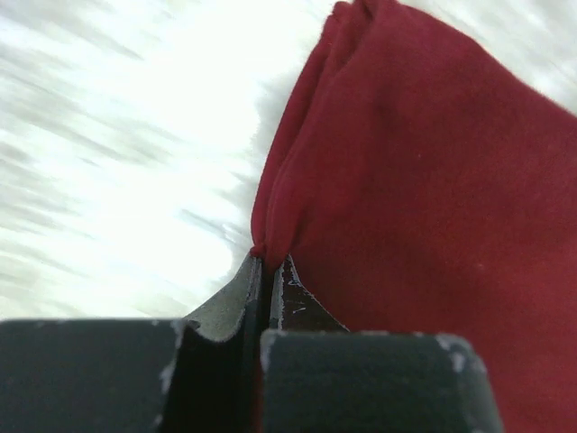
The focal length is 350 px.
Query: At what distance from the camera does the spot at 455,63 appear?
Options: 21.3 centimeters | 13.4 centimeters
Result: 13.4 centimeters
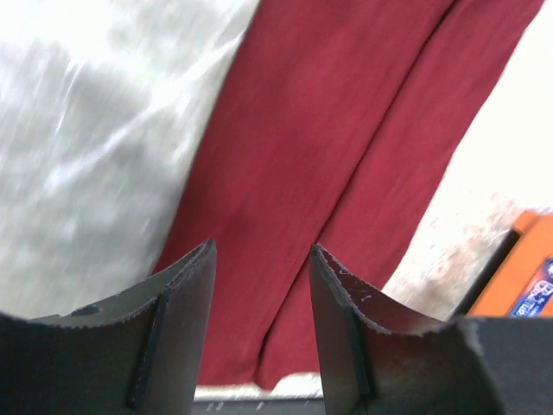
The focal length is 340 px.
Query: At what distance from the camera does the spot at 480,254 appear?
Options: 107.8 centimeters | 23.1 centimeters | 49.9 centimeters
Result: 49.9 centimeters
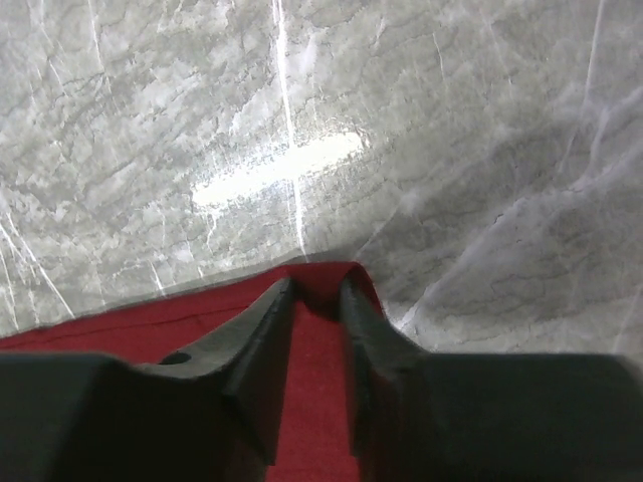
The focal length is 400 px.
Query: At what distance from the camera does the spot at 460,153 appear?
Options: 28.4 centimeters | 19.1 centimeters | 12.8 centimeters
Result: 12.8 centimeters
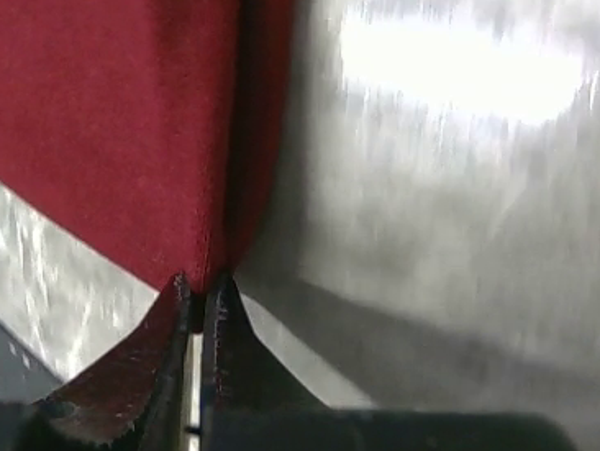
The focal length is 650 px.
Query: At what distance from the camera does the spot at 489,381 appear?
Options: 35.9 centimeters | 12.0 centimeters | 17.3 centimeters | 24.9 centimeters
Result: 12.0 centimeters
